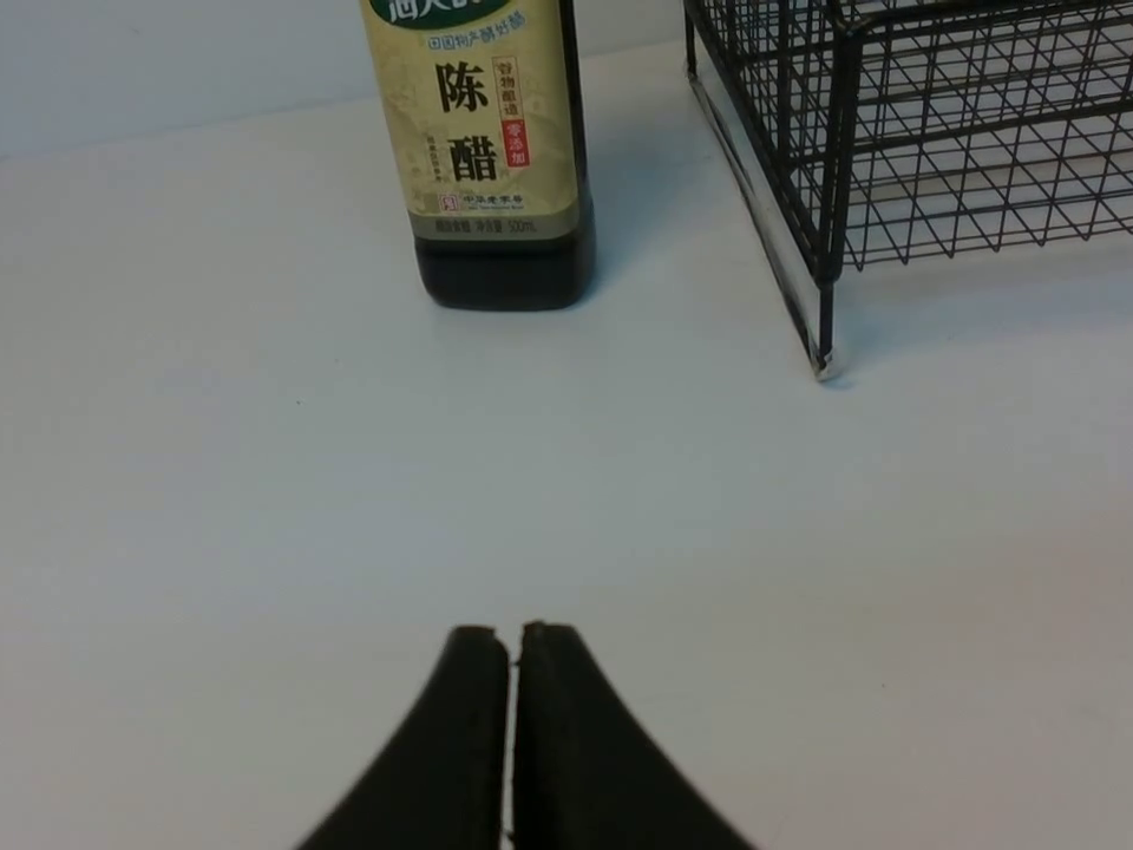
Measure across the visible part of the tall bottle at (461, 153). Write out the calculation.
Actual size ≈ 6.1 cm
Edge pixels: (394, 160), (584, 142)
Size in the image = √((584 - 394)² + (160 - 142)²) = 191 px
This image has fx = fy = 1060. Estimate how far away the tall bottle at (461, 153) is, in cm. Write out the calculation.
Distance from the camera = focal length · actual size / size in the image = 1060 · 6.1 / 191 = 33.9 cm
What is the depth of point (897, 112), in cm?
41.7
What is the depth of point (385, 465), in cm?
33.6
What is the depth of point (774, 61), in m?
0.368
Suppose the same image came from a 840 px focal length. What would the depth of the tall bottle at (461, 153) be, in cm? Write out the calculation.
Distance from the camera = focal length · actual size / size in the image = 840 · 6.1 / 191 = 26.8 cm
